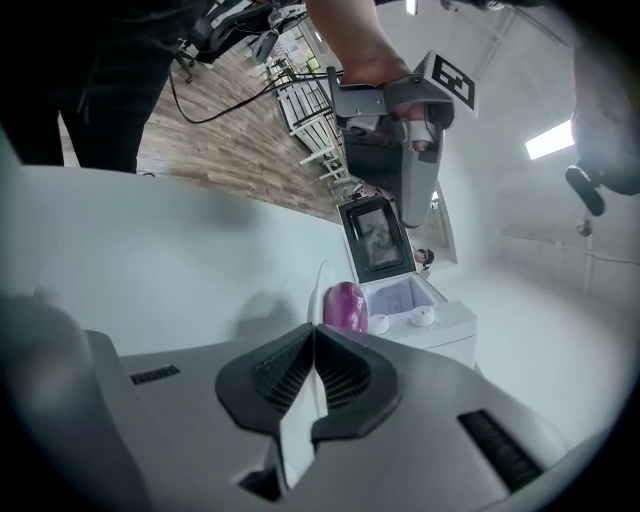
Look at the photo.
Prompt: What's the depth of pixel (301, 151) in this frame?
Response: about 9.4 ft

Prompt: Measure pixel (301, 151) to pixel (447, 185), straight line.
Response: about 9.3 ft

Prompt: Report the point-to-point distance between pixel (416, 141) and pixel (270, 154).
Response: about 7.0 ft

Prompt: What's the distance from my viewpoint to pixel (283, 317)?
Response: about 0.6 ft

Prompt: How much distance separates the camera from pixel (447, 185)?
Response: about 6.3 ft

